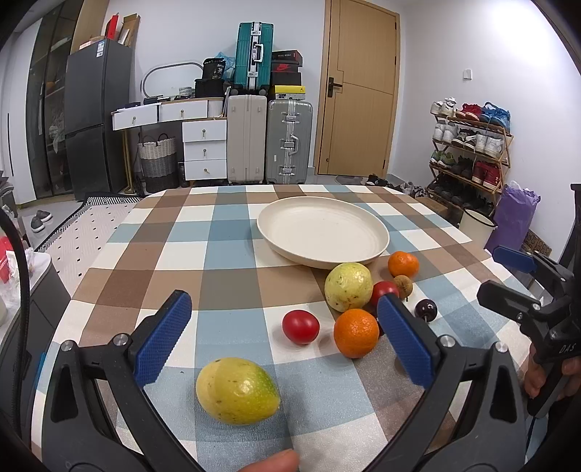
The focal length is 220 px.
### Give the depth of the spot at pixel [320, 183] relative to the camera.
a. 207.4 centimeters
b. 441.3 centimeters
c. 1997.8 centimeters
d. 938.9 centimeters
a. 207.4 centimeters

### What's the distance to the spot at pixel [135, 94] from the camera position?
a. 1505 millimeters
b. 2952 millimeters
a. 1505 millimeters

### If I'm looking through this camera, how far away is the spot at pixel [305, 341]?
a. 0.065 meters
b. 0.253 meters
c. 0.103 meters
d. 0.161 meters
d. 0.161 meters

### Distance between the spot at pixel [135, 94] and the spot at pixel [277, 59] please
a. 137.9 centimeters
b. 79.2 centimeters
a. 137.9 centimeters

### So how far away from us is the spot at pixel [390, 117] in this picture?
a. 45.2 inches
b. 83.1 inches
b. 83.1 inches

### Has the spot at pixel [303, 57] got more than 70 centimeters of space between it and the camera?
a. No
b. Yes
b. Yes

